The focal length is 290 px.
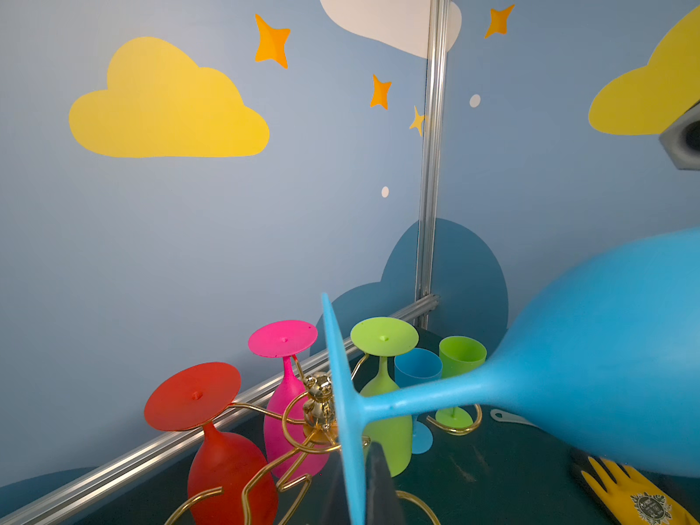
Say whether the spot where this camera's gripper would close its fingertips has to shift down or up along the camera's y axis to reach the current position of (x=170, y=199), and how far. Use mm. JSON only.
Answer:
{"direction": "up", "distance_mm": 142}

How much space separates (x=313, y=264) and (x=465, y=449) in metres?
0.449

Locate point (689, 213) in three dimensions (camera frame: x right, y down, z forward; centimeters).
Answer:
(56.9, -7.6, 48.9)

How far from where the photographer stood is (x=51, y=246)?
1.218 ft

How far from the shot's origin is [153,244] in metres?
0.440

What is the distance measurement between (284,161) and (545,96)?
0.531m

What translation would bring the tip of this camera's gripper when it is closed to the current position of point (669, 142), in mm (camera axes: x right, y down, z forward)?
(193, -127, 94)

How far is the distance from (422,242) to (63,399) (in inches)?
31.41

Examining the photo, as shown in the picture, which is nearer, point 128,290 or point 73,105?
point 73,105

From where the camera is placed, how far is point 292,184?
0.569m

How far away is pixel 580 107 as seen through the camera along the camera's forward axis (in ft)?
1.883

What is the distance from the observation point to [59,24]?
350mm

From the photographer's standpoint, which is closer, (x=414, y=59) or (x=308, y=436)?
(x=308, y=436)

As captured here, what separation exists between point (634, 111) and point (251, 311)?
75.5cm

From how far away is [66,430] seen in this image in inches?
16.09

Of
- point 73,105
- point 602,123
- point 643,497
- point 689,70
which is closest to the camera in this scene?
point 73,105

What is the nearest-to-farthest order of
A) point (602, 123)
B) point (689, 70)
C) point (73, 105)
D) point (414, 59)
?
point (73, 105)
point (689, 70)
point (602, 123)
point (414, 59)

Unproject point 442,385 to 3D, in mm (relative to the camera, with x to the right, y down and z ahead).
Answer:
(27, 34, 83)

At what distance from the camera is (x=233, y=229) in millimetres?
512

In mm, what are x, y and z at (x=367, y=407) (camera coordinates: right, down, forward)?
(5, 39, 82)

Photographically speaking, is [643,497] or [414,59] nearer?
[643,497]

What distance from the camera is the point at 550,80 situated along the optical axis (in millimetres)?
601

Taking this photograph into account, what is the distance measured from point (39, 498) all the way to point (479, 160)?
98.2 centimetres

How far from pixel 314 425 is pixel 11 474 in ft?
1.526

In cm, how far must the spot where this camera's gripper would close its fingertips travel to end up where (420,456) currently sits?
51.4

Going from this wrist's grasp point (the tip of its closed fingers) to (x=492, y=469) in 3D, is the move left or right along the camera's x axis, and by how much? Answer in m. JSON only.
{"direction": "right", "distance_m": 0.246}

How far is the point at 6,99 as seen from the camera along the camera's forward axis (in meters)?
0.334
